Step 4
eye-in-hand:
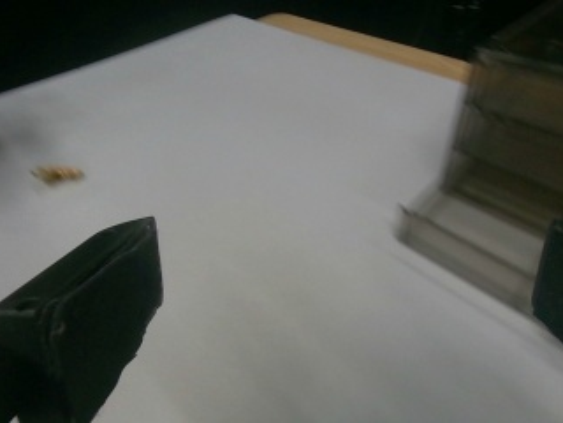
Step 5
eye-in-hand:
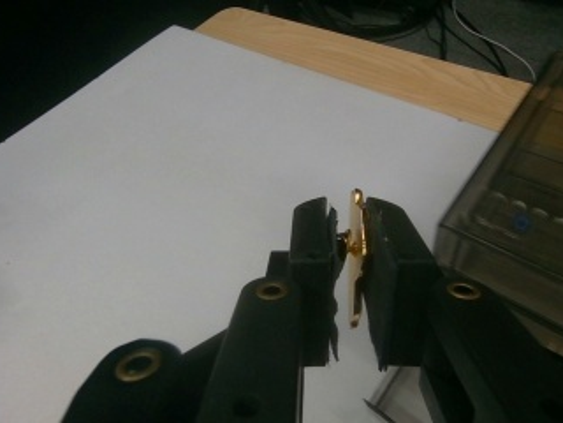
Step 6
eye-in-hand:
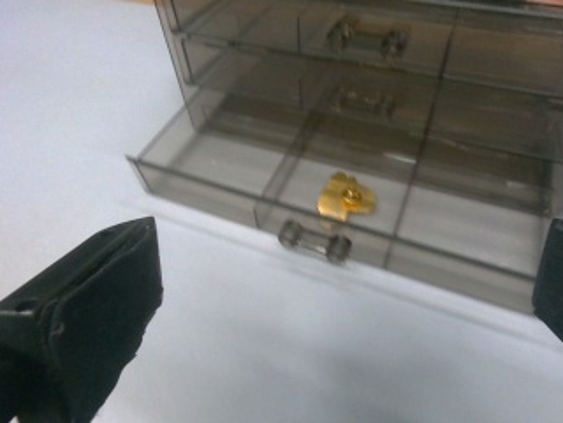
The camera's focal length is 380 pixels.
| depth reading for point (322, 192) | 22.2 cm |
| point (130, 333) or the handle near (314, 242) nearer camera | point (130, 333) |
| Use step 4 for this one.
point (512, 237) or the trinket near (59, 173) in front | point (512, 237) |
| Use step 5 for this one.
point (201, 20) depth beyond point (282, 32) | 10.1 cm |
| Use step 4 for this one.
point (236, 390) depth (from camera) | 19.2 cm |
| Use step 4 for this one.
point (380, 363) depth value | 19.3 cm |
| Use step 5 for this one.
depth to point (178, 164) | 35.8 cm |
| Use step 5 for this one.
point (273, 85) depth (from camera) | 39.9 cm |
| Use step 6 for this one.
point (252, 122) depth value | 24.8 cm |
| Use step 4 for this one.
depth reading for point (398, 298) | 21.8 cm |
